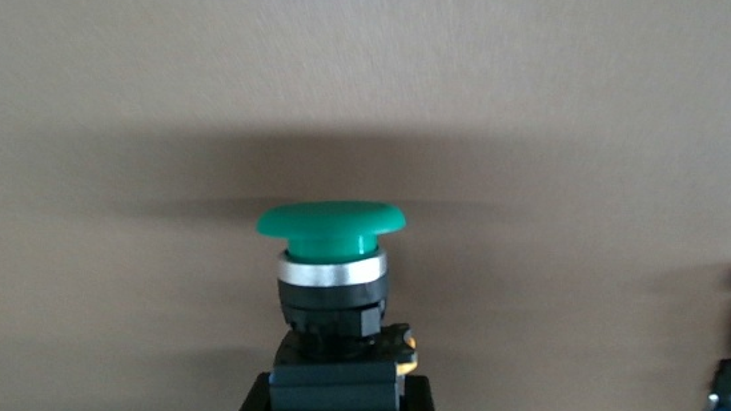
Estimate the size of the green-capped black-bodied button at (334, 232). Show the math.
True size ≈ 3.4 cm
Opposite edges: (258, 232), (390, 232)
Size in pixels = 390 − 258 = 132 px
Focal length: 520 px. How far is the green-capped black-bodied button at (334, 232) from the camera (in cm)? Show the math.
Distance = focal length × true size / size in pixels = 520 × 3.4 / 132 = 13.4 cm
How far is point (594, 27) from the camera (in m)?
0.159
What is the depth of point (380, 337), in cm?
14.3
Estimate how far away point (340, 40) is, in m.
0.158
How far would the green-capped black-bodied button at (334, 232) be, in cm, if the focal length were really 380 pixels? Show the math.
Distance = focal length × true size / size in pixels = 380 × 3.4 / 132 = 9.8 cm
